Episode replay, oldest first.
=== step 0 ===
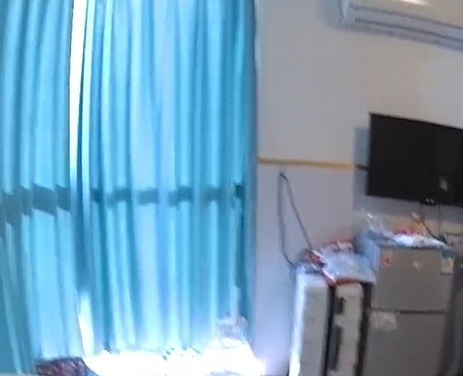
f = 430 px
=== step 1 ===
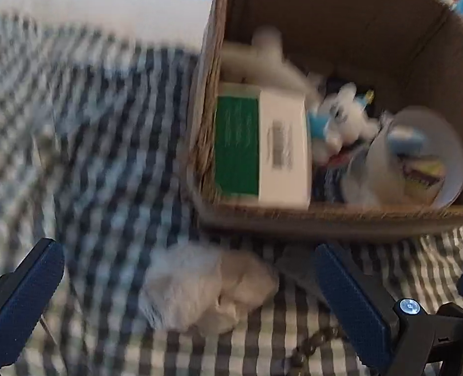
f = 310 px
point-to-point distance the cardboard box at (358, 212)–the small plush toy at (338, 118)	0.11 metres
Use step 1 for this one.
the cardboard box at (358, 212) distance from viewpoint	0.16 metres
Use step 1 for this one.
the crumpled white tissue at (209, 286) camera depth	0.18 metres
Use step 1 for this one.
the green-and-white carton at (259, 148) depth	0.22 metres
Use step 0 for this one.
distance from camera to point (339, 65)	2.19 metres
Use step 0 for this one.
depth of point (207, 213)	2.32 metres
